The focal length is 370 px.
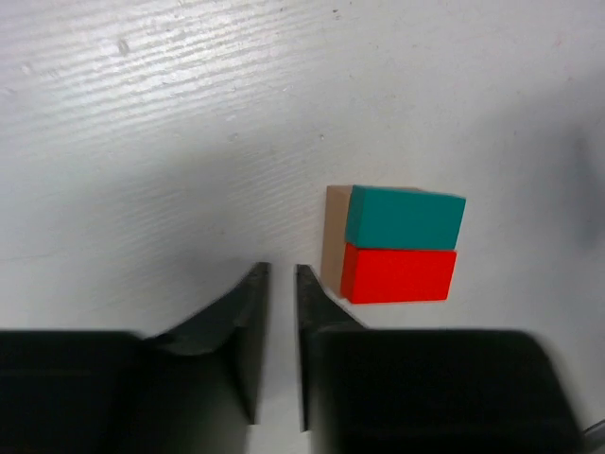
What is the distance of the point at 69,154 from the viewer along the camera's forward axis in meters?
0.15

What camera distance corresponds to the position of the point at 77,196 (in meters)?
0.15

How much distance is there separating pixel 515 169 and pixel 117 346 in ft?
0.76

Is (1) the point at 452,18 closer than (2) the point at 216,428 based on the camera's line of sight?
No

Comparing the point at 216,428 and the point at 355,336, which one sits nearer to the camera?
the point at 355,336

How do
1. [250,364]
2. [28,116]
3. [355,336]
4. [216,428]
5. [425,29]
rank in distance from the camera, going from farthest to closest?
[425,29] → [28,116] → [250,364] → [216,428] → [355,336]

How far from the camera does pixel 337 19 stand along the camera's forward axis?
16.3 centimetres

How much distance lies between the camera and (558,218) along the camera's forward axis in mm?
229

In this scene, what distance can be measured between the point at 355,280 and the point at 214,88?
101 millimetres

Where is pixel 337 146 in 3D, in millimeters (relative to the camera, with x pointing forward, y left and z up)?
(178, -20, 41)

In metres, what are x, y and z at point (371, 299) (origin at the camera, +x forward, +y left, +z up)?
(0.163, -0.033, -0.030)

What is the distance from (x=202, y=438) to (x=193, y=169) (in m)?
0.12

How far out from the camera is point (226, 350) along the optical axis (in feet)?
0.22

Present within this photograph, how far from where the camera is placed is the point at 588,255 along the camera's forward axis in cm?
24.6

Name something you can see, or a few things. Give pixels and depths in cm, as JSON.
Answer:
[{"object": "teal block", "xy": [404, 218], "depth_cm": 15.6}, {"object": "red block", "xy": [397, 274], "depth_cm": 16.3}]

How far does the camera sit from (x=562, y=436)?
0.03 m

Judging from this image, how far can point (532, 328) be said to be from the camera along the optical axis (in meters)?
0.25

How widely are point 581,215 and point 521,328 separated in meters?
0.08
